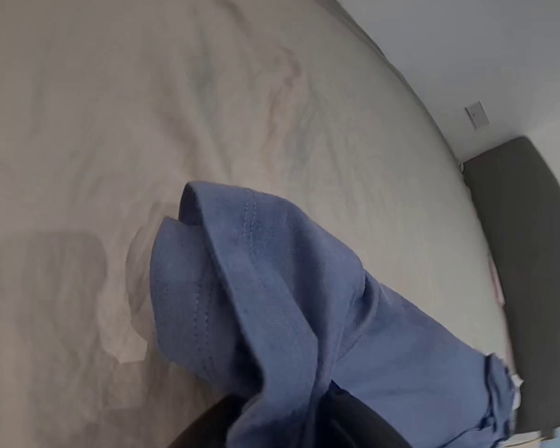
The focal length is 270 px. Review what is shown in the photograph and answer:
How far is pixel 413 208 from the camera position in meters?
0.39

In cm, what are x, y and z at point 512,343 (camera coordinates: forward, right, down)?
(73.0, 95.8, 44.8)

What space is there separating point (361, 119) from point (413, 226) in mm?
181

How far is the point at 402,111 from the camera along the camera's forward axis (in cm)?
67.9

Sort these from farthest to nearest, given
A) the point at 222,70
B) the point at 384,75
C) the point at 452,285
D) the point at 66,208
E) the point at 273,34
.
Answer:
1. the point at 384,75
2. the point at 452,285
3. the point at 273,34
4. the point at 222,70
5. the point at 66,208

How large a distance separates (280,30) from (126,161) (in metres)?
0.34

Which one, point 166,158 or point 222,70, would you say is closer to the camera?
point 166,158

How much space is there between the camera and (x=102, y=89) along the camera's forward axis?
0.13 metres

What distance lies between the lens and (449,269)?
42.7cm

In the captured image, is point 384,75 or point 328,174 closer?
point 328,174

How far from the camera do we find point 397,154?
1.453 feet

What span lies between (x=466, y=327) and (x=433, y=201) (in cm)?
26.6

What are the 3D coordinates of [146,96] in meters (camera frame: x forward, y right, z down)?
(0.145, -0.084, -0.083)

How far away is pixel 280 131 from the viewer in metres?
0.22

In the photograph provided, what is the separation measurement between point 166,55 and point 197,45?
0.04 metres

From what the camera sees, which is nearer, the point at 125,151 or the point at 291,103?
the point at 125,151

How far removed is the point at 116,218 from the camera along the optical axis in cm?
10.8

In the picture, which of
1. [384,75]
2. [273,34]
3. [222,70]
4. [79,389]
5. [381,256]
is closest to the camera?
[79,389]

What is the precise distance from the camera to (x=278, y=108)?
0.24 meters

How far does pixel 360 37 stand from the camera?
843mm

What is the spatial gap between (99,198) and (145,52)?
0.424 ft

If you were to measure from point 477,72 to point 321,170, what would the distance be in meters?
1.40

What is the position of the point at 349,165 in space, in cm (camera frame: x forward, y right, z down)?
(28.5, 7.6, -6.6)
